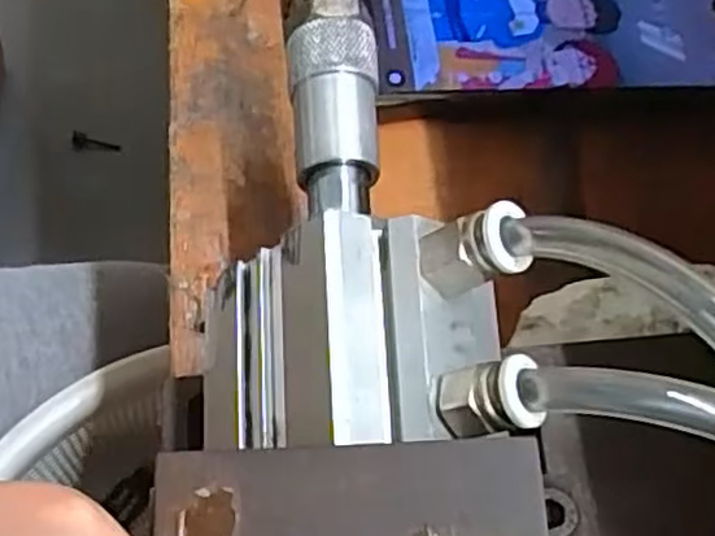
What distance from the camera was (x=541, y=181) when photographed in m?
0.310

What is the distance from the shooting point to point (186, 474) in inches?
5.78

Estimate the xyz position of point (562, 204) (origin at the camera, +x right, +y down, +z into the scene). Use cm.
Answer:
(7.2, -2.1, 31.4)

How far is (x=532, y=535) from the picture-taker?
0.459 ft

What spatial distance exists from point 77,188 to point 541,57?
0.861 m

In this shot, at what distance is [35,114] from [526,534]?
1052mm

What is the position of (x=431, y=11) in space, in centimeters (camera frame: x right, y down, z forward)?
(2.4, -9.2, 31.3)

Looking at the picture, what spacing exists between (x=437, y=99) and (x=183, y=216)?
0.098 m

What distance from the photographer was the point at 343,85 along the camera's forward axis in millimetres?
212

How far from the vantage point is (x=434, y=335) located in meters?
0.171

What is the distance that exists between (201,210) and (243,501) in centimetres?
14.5

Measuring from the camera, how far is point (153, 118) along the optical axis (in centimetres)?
107.8

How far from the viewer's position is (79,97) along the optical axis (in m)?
1.071

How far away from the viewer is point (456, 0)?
1.041ft

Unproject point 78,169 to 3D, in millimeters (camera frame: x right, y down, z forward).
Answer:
(-375, -132, 1056)

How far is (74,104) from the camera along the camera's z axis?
1.068 metres
